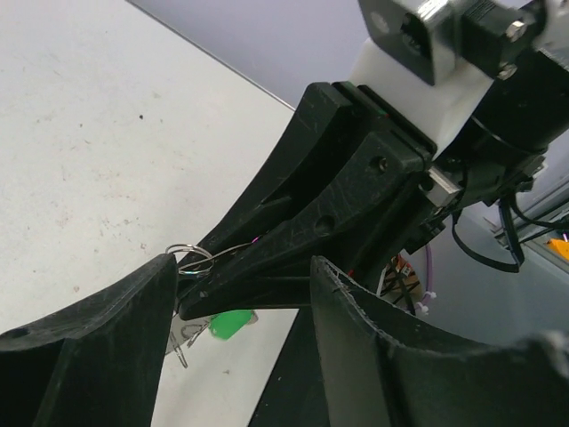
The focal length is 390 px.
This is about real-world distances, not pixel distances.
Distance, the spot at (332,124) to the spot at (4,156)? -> 14.8 inches
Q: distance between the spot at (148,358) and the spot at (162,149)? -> 16.3 inches
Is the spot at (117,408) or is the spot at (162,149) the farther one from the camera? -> the spot at (162,149)
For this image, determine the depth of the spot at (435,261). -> 23.6 inches
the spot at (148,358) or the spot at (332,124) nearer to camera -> the spot at (148,358)
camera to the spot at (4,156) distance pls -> 14.8 inches
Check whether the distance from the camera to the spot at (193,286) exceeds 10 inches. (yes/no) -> no
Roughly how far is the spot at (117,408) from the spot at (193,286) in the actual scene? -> 3.8 inches
